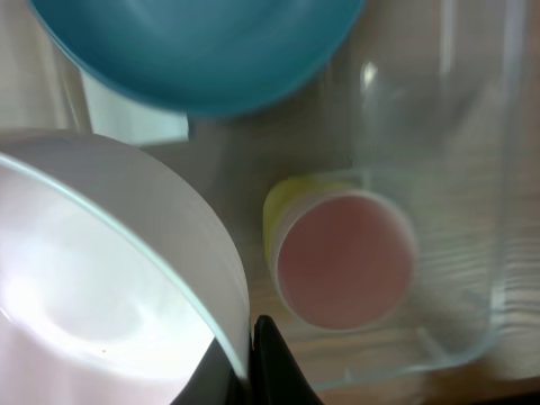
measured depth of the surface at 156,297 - 0.122 metres.
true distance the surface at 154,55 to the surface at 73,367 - 0.195 metres.
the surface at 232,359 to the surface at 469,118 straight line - 0.312 metres.
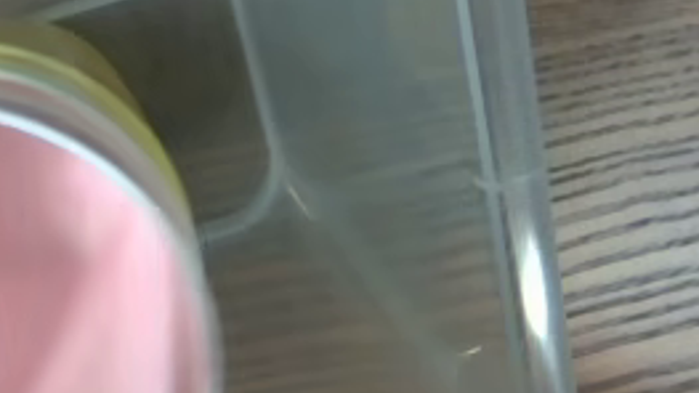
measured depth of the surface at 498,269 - 0.276 metres.
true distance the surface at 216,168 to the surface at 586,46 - 0.108 metres.
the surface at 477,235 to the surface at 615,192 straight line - 0.042 metres.
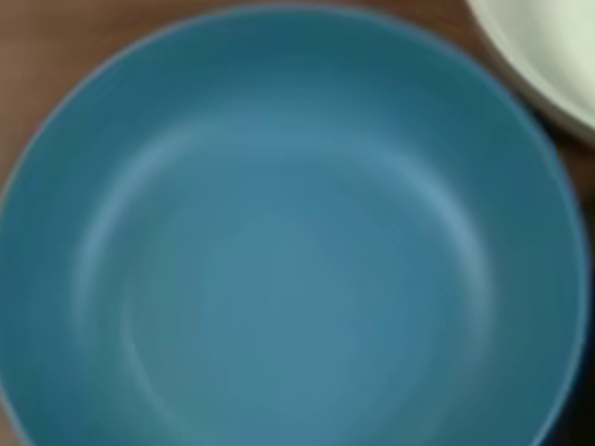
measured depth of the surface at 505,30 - 0.370 metres.
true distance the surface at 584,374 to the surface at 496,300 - 0.040 metres.
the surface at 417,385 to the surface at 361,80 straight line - 0.114 metres.
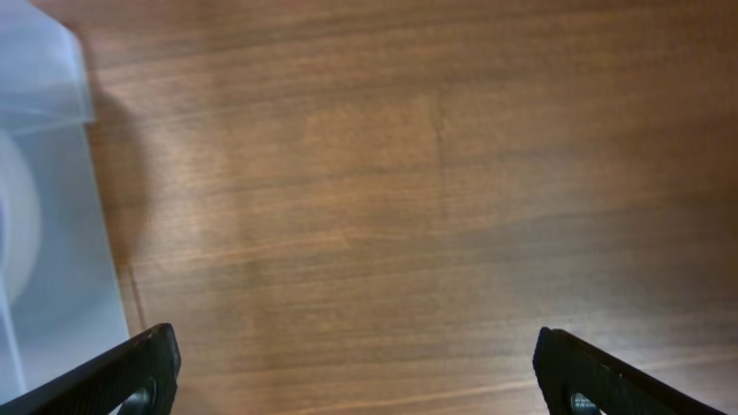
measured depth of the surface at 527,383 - 0.275 metres.
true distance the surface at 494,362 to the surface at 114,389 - 0.261 metres.
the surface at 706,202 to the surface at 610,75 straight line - 0.115 metres.
